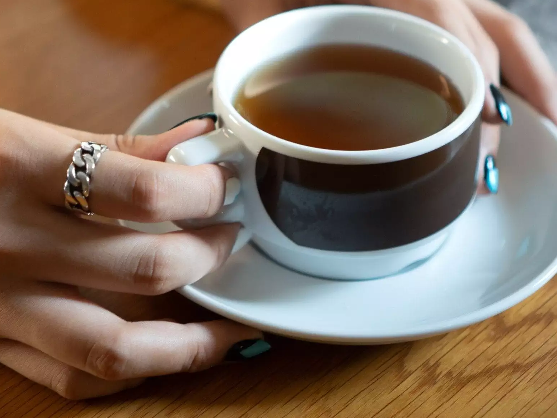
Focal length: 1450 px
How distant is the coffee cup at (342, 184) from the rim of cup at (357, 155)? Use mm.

Close to 11 millimeters.

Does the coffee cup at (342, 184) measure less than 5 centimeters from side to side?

No.

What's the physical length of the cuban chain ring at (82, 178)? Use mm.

It's about 22 millimeters long.

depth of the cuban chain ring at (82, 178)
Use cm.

Looks like 45.2 centimeters.

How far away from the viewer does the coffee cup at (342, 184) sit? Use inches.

About 17.7 inches from the camera.

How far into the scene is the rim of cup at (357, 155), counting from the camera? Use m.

Around 0.446 meters.

